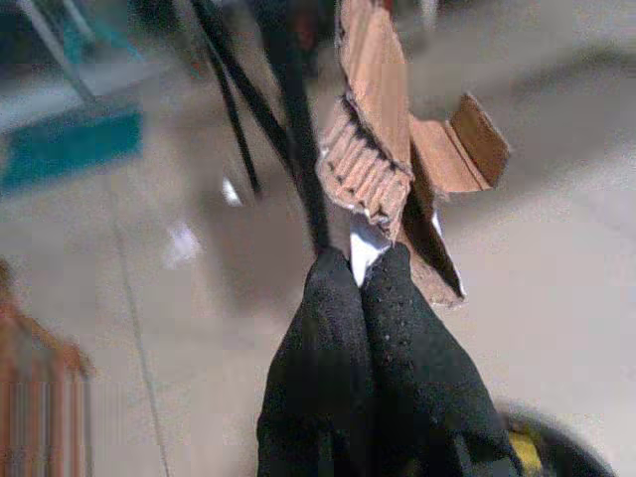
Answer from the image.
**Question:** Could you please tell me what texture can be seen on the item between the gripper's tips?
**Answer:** Ridged, corrugated folds

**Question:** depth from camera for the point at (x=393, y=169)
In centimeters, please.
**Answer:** approximately 10.5 cm

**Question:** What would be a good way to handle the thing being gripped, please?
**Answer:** Hold it gently to avoid crushing it

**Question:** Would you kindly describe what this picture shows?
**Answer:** A black two-fingered gripper holds a torn, folded piece of brown cardboard above a pale, shiny floor, with dark thin legs and a teal object blurred in the background.

